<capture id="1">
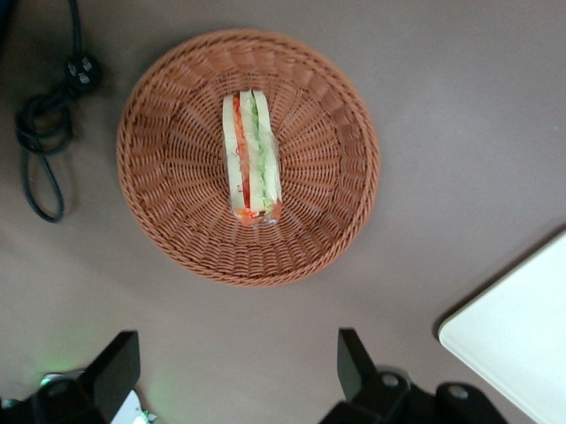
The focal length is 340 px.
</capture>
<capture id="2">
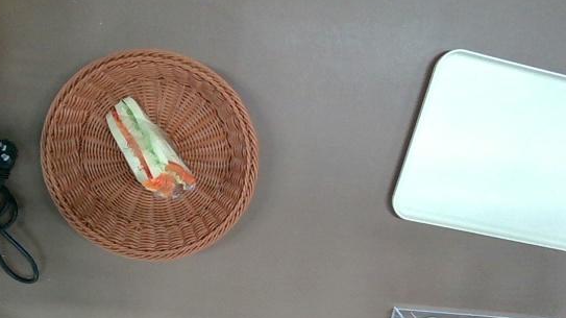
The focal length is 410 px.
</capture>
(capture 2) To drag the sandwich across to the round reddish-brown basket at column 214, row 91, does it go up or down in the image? up
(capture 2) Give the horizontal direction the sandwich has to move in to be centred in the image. right
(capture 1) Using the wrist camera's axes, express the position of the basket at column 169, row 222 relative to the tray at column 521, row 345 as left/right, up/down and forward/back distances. left by 0.510 metres, up by 0.194 metres, back by 0.111 metres
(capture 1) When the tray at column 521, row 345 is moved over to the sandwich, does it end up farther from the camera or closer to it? closer
